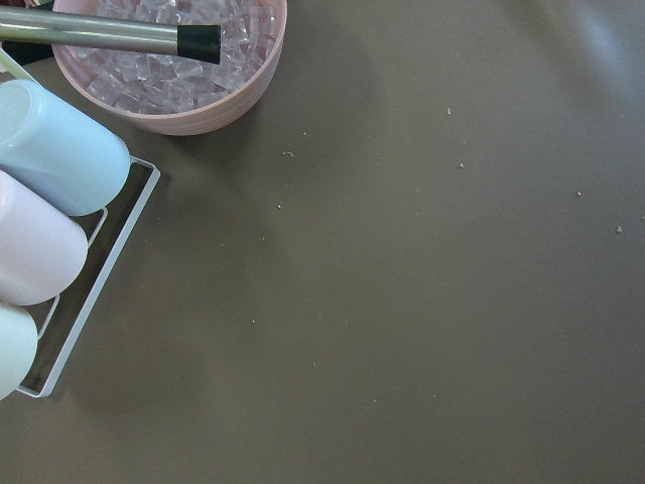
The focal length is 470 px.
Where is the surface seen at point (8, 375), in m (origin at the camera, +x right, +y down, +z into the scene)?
(-0.211, 0.088, 0.312)

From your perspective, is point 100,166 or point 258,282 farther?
point 258,282

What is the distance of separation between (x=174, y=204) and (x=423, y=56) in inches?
11.59

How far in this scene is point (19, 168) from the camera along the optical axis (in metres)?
0.30

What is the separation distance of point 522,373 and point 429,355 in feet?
0.27

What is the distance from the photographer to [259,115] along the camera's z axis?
0.47 metres

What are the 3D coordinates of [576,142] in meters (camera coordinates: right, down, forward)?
(0.250, -0.101, 0.461)

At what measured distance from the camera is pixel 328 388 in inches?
15.88

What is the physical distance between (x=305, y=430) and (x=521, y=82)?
1.304 ft

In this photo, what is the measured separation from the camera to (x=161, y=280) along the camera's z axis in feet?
1.41

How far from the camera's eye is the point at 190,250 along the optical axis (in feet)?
1.43

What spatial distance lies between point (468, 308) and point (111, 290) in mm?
323

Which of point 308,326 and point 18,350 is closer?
point 18,350

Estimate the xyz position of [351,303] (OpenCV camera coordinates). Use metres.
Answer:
(0.025, 0.052, 0.422)

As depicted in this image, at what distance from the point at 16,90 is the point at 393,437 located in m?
0.38

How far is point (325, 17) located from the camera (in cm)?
50.1

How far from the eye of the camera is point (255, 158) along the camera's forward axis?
46.0 centimetres

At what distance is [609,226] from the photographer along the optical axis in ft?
1.44

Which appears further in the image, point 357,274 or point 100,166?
point 357,274

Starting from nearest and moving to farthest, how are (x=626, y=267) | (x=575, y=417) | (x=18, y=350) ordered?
1. (x=18, y=350)
2. (x=575, y=417)
3. (x=626, y=267)

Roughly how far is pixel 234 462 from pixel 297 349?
0.345 feet

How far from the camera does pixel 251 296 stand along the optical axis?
0.42 m

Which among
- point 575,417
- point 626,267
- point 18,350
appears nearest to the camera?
point 18,350
